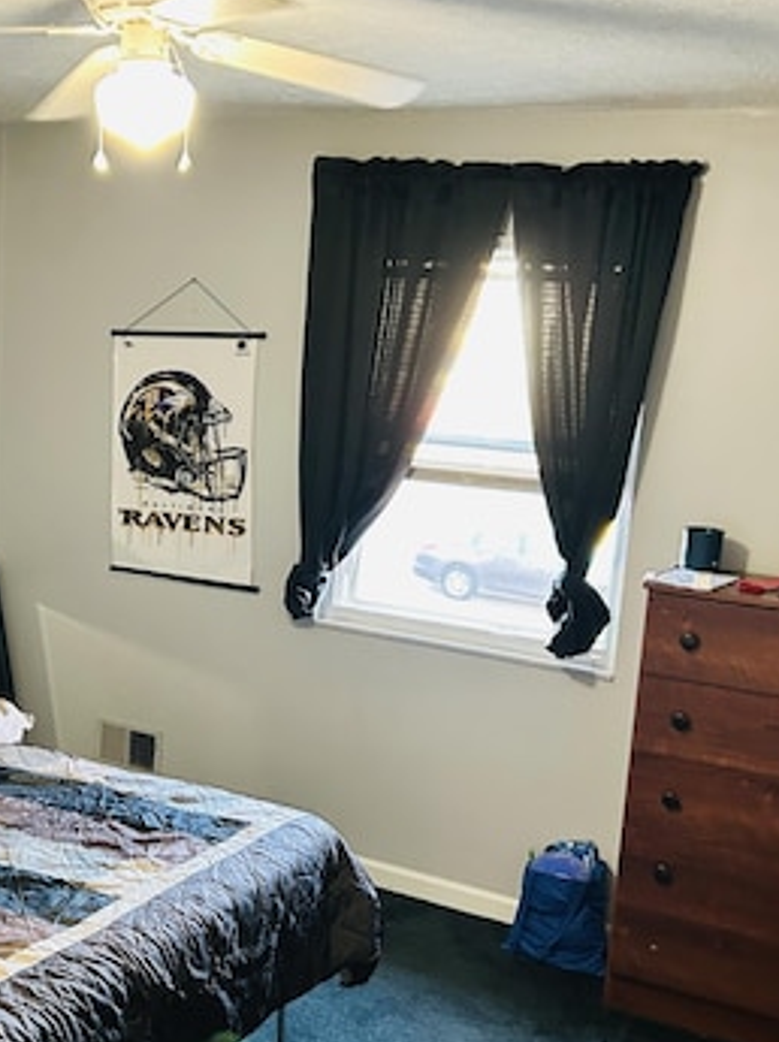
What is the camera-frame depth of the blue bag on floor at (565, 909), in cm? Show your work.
Edge pixels: (567, 839), (567, 972)
Actual size across the line of sight: about 35.9 cm
Size in the image = 972 - 839 = 133 px
Focal length: about 1380 px
Distance from the camera = focal length * actual size / size in the image = 1380 * 35.9 / 133 = 372.5 cm
